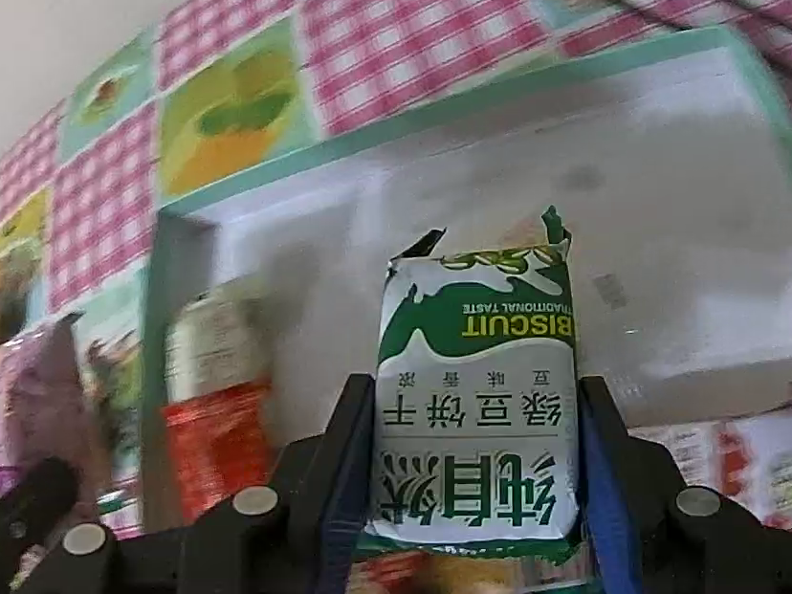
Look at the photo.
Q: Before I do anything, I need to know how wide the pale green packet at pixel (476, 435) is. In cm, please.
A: 3.8 cm
